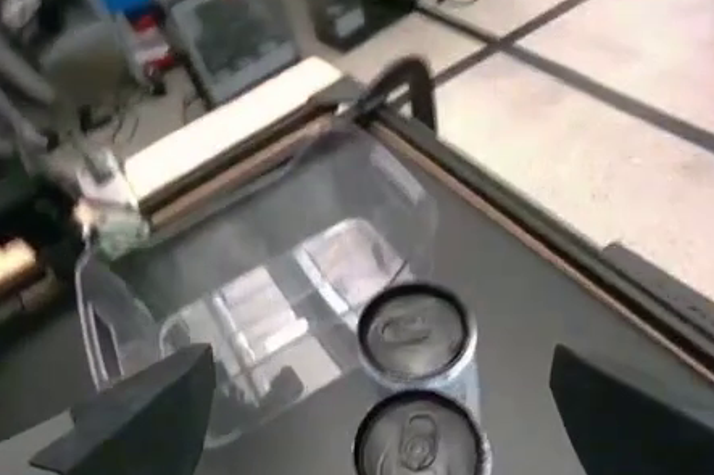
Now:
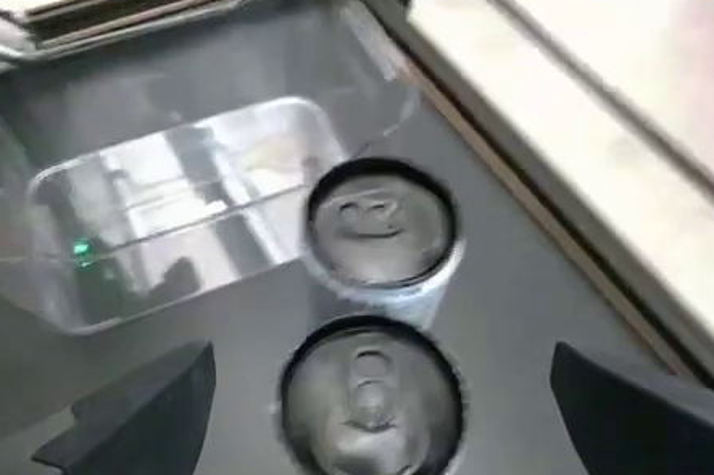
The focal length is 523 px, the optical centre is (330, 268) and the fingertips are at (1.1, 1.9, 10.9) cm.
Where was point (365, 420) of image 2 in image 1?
[413, 463]
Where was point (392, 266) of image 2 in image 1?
[428, 361]
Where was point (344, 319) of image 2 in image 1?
[394, 395]
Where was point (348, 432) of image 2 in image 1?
[404, 472]
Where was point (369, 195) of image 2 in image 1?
[403, 313]
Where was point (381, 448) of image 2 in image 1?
out of view
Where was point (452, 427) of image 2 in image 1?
[474, 458]
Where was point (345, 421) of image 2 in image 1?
[401, 465]
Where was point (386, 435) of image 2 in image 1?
[428, 472]
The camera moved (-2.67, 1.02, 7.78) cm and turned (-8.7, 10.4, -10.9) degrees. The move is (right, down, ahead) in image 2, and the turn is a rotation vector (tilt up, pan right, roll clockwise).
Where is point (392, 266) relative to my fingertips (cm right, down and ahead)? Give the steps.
Same point in image 1: (428, 361)
Lens distortion: small
With the camera's turn undone = (428, 361) rotated by (8.7, -10.4, 10.9) degrees = (320, 288)
Disparity in x = 320 − 392 = -72 px
Pixels from centre = 320 − 330 = -10 px
Depth = (focal length × move right − pixels from centre × move ahead) ÷ disparity = (523 × (-2.67) − (-10) × 7.78) ÷ (-72) = (-1396.41 − (-77.8)) ÷ (-72) = -1318.61 ÷ (-72) = 18.3 cm
Right of the camera = (x − centre x) × depth ÷ focal length = (392 − 330) × 18.3 ÷ 523 = 2.2 cm
Down from the camera = (y − centre y) × depth ÷ focal length = (266 − 268) × 18.3 ÷ 523 = -0.1 cm
Offset = (right, down, depth) − fingertips = (2.2, -0.1, 18.3) − (1.1, 1.9, 10.9) = (1.1, -2.0, 7.4) cm
Is that point where the fingertips would close? no
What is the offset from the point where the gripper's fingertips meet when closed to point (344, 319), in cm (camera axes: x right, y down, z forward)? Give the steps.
Same point in image 1: (394, 395)
Lens distortion: small
With the camera's turn undone = (394, 395) rotated by (8.7, -10.4, 10.9) degrees = (282, 314)
Disparity in x = 282 − 344 = -62 px
Pixels from centre = 282 − 330 = -48 px
Depth = (focal length × move right − pixels from centre × move ahead) ÷ disparity = (523 × (-2.67) − (-48) × 7.78) ÷ (-62) = (-1396.41 − (-373.44)) ÷ (-62) = -1022.97 ÷ (-62) = 16.5 cm
Right of the camera = (x − centre x) × depth ÷ focal length = (344 − 330) × 16.5 ÷ 523 = 0.4 cm
Down from the camera = (y − centre y) × depth ÷ focal length = (319 − 268) × 16.5 ÷ 523 = 1.6 cm
Offset = (right, down, depth) − fingertips = (0.4, 1.6, 16.5) − (1.1, 1.9, 10.9) = (-0.7, -0.3, 5.6) cm
Is that point where the fingertips would close? no
